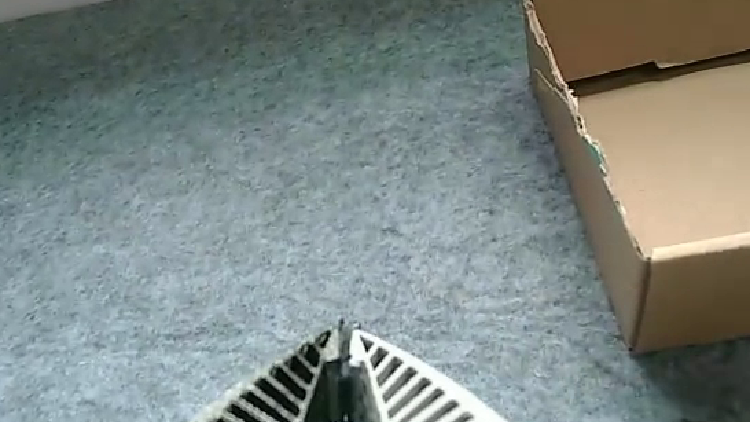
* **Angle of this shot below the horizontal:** 46°
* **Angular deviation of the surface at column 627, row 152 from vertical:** 89°
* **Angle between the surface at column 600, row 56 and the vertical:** 22°
